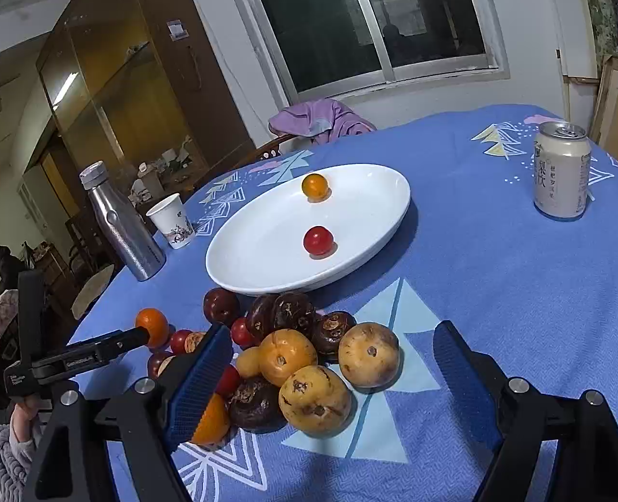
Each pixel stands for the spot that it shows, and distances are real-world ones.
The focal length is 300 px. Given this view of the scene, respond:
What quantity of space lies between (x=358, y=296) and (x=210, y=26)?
1642 millimetres

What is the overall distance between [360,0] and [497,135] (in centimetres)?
119.7

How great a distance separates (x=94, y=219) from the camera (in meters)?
1.568

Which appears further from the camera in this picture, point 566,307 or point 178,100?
point 178,100

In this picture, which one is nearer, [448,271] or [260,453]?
[260,453]

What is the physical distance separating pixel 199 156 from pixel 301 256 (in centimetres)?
113.1

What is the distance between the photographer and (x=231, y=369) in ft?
0.725

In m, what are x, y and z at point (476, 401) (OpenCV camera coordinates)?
(0.049, 0.046, 0.069)

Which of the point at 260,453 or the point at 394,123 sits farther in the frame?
the point at 394,123

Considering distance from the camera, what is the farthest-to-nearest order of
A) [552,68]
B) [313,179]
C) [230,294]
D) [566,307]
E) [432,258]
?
1. [552,68]
2. [313,179]
3. [230,294]
4. [432,258]
5. [566,307]

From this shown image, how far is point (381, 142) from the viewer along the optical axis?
532 mm

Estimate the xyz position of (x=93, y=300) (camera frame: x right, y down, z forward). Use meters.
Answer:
(-1.298, 0.298, 1.407)

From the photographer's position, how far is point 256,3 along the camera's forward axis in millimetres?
1150

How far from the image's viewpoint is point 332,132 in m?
1.100

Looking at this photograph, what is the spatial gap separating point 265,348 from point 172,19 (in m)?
1.526

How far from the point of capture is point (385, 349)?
0.591 feet

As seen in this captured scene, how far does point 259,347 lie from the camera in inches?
8.34

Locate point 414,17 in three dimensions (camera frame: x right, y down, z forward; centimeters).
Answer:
(47.5, -111.9, 101.9)

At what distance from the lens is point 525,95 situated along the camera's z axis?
3.132 feet

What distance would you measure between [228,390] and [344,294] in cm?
13.3

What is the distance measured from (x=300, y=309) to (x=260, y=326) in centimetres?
3.6

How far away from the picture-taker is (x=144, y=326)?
0.929 ft

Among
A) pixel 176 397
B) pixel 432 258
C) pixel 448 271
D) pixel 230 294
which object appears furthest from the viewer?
pixel 230 294
